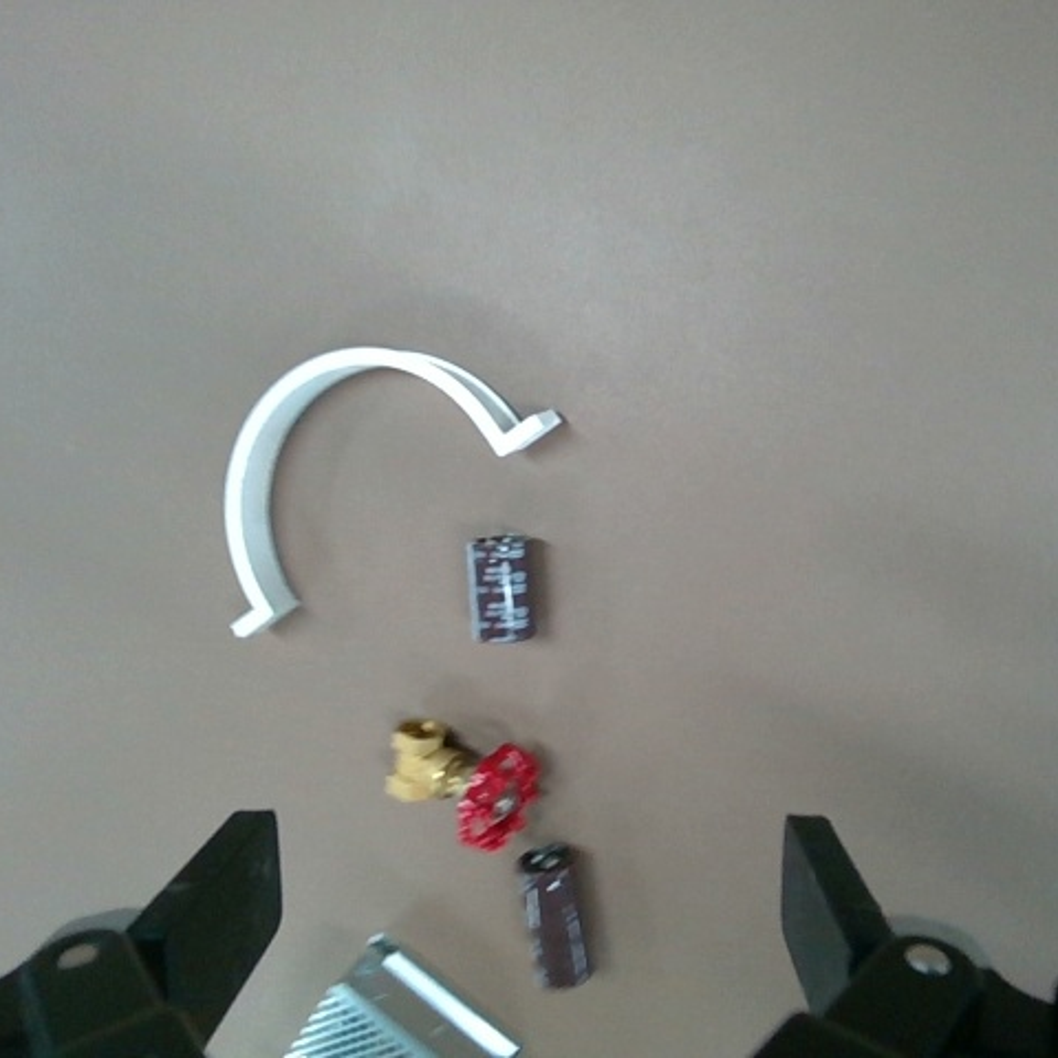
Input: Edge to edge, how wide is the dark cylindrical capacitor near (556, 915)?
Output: about 0.026 meters
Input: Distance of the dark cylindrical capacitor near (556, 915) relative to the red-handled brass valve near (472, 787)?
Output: about 0.080 meters
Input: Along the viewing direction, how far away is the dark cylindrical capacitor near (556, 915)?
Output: about 0.407 meters
